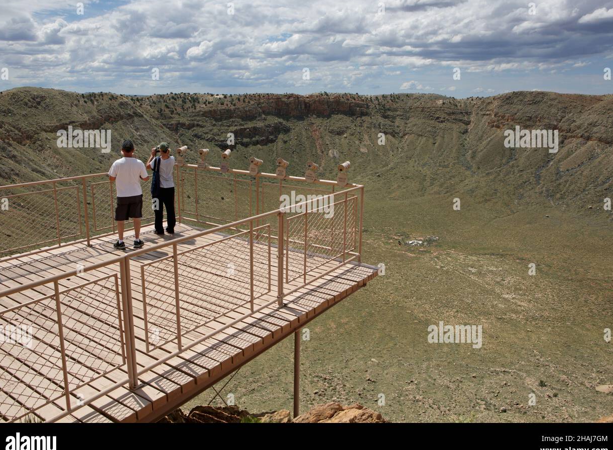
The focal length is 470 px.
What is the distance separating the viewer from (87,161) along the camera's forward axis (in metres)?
33.2

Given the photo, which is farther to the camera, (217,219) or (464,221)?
(464,221)

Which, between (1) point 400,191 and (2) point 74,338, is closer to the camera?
(2) point 74,338

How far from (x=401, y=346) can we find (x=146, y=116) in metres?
37.0

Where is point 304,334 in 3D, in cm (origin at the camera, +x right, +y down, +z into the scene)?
(-5, 386, 1648)

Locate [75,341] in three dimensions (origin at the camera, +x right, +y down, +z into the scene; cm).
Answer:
(-296, 149, 604)

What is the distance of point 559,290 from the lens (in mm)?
21834

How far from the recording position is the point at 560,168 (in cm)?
4255

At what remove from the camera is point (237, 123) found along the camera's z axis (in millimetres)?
50512

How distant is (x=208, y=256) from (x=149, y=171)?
54.8ft

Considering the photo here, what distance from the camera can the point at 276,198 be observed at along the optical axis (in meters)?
32.3

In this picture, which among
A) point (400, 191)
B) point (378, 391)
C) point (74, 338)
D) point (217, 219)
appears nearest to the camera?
point (74, 338)

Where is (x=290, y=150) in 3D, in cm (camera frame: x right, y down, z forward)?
(-173, -807, 5068)

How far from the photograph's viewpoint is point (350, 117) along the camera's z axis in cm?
5664

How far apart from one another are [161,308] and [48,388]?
199 centimetres

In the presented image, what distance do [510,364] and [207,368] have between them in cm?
1285

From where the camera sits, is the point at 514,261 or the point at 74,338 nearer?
the point at 74,338

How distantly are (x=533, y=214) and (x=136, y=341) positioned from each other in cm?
3548

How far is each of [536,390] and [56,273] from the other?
512 inches

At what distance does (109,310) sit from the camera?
22.5ft

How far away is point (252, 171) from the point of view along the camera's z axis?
9.64 meters

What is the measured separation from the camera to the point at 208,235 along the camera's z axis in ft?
36.6

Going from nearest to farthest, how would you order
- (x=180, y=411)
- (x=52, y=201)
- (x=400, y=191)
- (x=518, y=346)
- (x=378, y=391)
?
(x=180, y=411) → (x=378, y=391) → (x=518, y=346) → (x=52, y=201) → (x=400, y=191)
